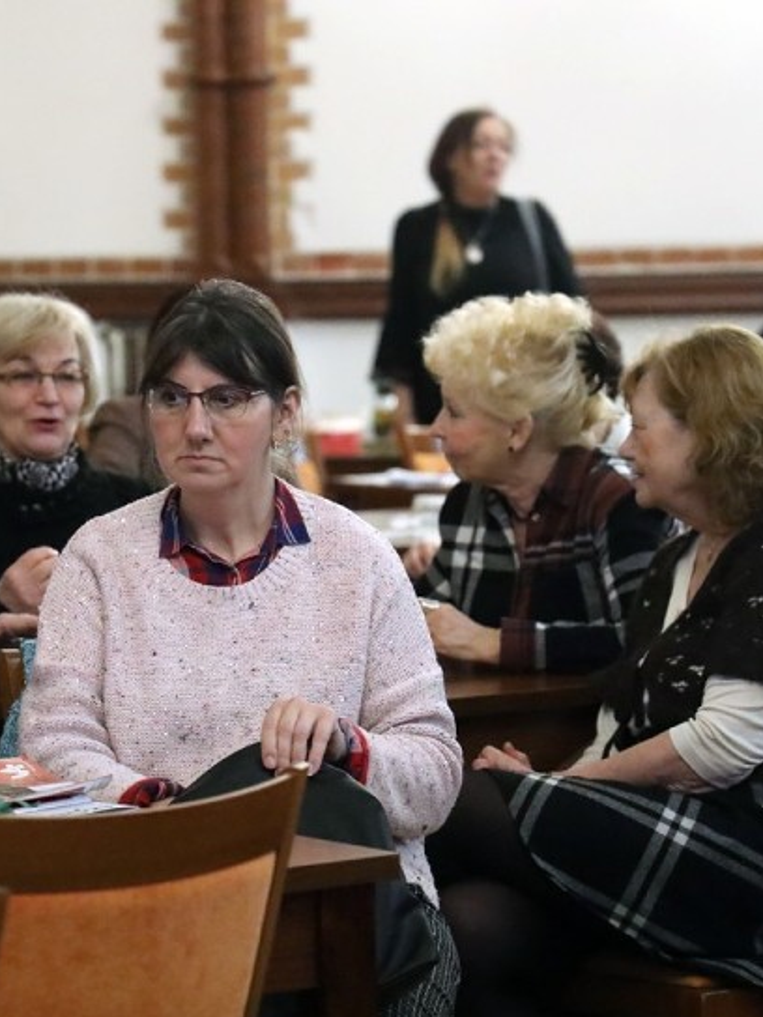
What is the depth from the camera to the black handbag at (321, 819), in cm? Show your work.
Edge pixels: (218, 762), (433, 964)
Physical size across the view ≈ 32.6 cm
Size in pixels = √((433 − 218)² + (964 − 762)²) = 295 px
Focal length ≈ 5070 px
Depth = focal length × physical size / size in pixels = 5070 × 32.6 / 295 = 560.3 cm
